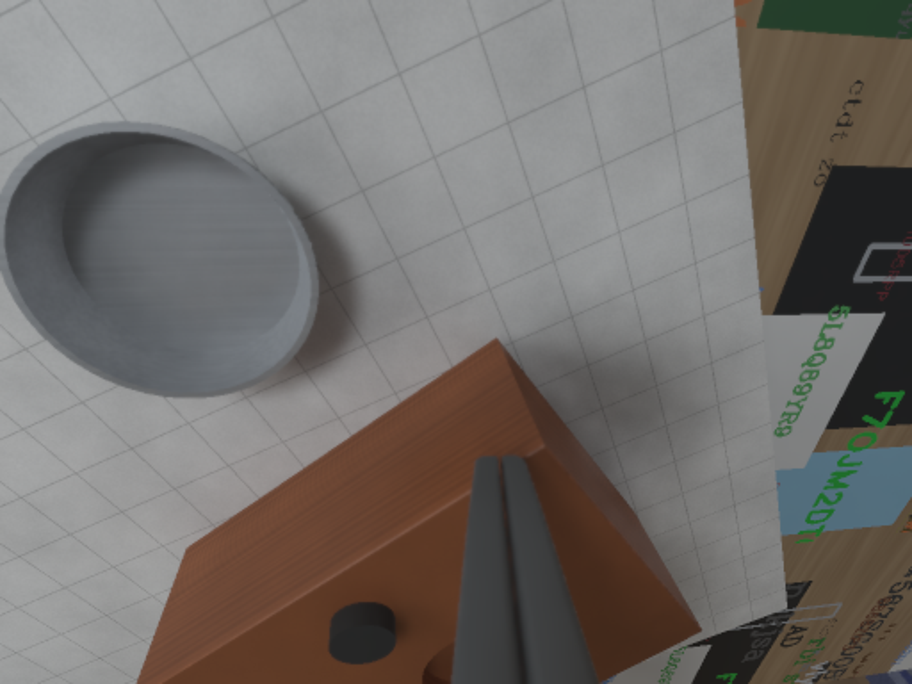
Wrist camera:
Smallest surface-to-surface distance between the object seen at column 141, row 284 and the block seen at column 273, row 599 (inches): 1.8 inches
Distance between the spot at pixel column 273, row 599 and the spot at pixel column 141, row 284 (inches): 3.9 inches
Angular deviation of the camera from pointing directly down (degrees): 31 deg
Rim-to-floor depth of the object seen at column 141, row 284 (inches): 0.6 inches
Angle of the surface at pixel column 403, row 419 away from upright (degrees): 0 deg
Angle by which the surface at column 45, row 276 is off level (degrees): 72 deg
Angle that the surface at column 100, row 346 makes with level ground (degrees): 73 deg
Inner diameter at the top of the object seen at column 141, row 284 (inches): 2.8 inches
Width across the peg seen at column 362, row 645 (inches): 0.8 inches
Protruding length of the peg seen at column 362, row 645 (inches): 0.3 inches
